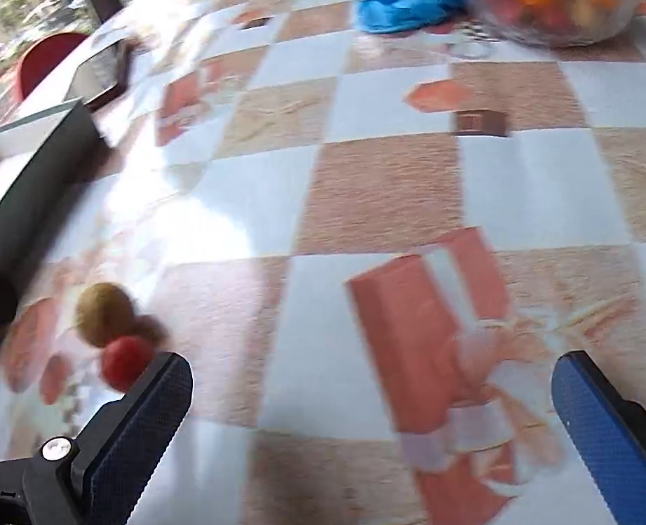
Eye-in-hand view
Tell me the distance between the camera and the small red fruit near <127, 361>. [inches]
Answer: 5.4 inches
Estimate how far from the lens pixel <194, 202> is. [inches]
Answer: 7.9 inches
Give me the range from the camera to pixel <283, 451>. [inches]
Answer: 4.7 inches
